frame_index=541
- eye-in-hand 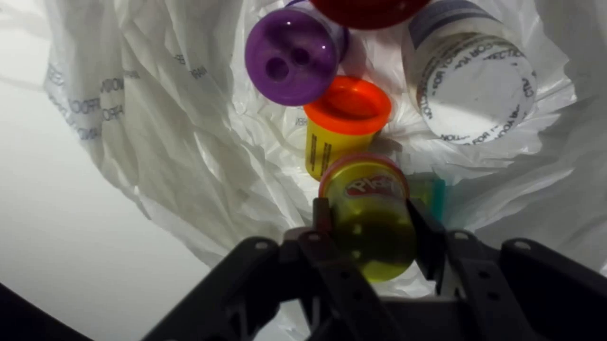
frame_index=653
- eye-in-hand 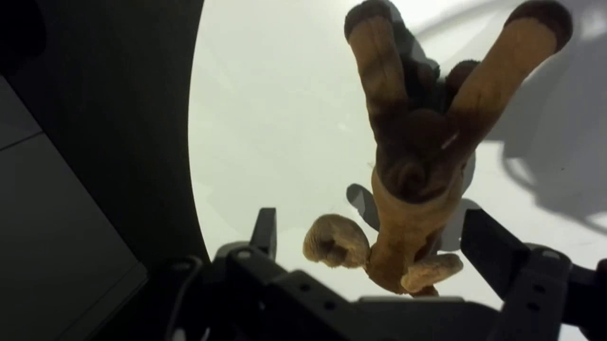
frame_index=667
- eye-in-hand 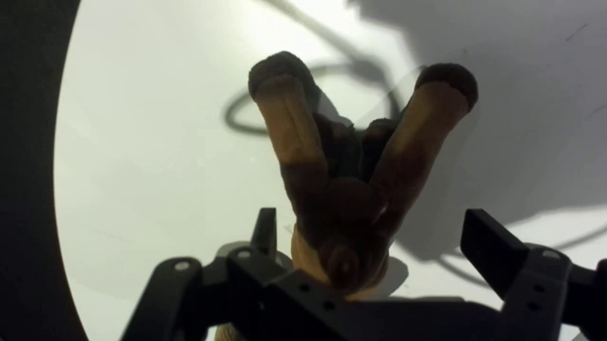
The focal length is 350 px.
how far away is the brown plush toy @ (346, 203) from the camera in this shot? 164mm
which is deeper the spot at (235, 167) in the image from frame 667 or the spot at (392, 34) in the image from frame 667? The spot at (235, 167) in the image from frame 667
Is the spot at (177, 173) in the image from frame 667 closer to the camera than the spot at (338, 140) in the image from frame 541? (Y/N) N
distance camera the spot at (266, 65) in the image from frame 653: 289mm
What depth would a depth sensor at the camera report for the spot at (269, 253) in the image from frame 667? 130mm
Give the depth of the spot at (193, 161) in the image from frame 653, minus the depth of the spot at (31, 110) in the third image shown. 139mm
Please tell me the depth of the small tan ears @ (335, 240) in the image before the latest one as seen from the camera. 252mm
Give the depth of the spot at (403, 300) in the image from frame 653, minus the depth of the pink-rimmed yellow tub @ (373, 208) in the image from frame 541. -46mm
